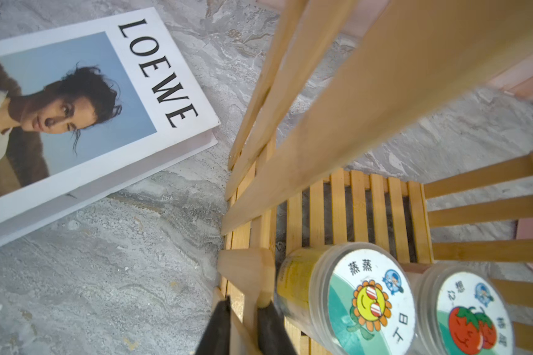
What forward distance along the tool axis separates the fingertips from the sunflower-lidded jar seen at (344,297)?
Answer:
~0.03 metres
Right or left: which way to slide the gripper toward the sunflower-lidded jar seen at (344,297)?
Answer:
right
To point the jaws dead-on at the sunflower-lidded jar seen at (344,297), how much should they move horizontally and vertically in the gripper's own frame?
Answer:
right: 0.07 metres; down: 0.04 metres
